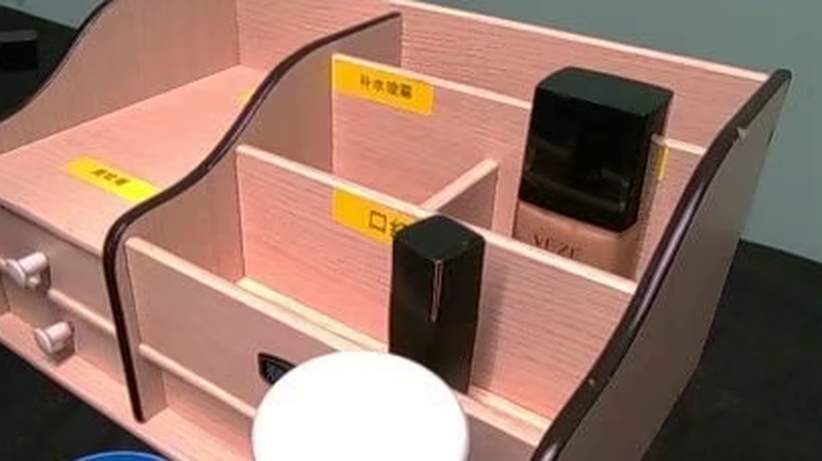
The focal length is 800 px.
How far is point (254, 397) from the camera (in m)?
0.268
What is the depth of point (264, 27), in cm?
42.0
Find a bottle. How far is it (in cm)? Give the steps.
Location: (596, 122)
Edge pixels: (525, 155), (648, 182)
Span in the image = √((648 - 525)² + (182 - 155)²) = 126 px
Actual span ≈ 3.8 cm
Distance = focal length × actual span / span in the image = 800 × 3.8 / 126 = 24.1 cm
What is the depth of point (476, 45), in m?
0.348
